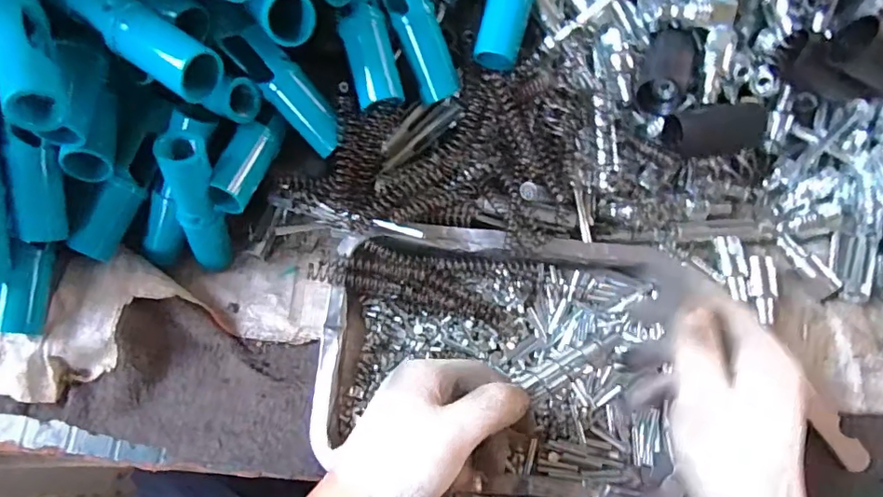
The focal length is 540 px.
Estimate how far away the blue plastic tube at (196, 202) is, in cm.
38.0
